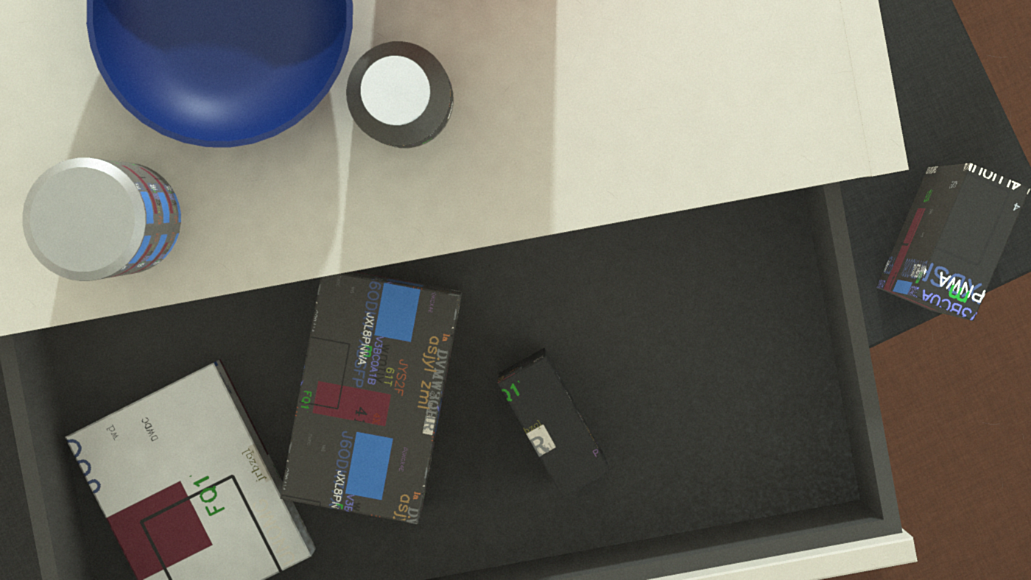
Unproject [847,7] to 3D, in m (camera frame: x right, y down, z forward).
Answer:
(0.158, -0.134, 1.318)

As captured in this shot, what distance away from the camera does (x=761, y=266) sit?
146.0 centimetres

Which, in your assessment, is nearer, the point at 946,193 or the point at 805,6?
the point at 805,6

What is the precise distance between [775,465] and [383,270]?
0.758ft

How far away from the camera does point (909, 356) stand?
2599 millimetres

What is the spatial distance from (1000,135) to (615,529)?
0.57 meters

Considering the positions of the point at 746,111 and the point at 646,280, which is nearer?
the point at 746,111

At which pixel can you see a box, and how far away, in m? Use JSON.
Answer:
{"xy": [191, 485], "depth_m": 1.427}

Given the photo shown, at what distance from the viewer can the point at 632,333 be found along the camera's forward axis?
1.46m

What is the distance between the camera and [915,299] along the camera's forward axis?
1.79m

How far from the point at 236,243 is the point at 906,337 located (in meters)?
1.37

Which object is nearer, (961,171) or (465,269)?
(465,269)

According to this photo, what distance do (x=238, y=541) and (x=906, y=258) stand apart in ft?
1.90

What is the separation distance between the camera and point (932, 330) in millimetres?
2599

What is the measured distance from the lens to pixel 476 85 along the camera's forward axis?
132.0 centimetres

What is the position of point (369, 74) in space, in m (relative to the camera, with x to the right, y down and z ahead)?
(-0.064, -0.094, 1.217)

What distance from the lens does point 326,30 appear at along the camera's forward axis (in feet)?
4.28

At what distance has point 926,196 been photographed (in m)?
1.85
